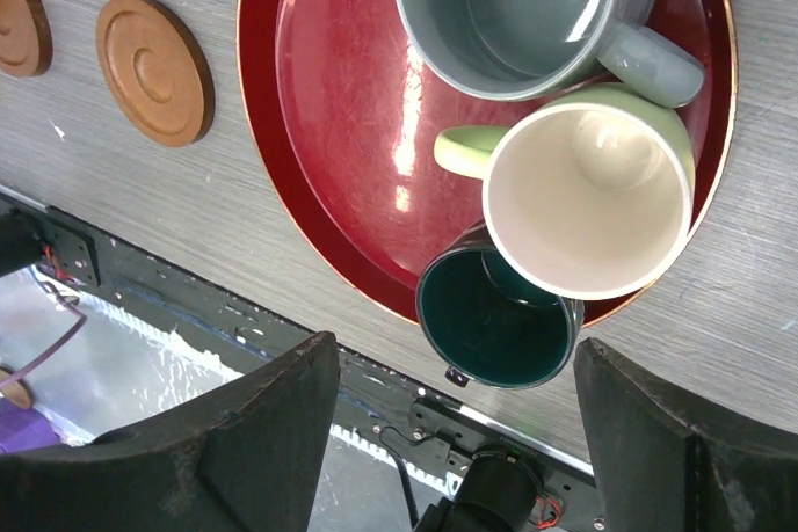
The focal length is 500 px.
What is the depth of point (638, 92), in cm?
20.1
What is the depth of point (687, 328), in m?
0.317
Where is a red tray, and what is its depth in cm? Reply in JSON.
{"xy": [336, 78], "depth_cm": 33.0}
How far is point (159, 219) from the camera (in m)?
0.488
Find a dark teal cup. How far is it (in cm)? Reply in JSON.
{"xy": [501, 327], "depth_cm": 32.3}
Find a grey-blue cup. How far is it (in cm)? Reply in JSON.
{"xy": [510, 49], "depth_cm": 26.7}
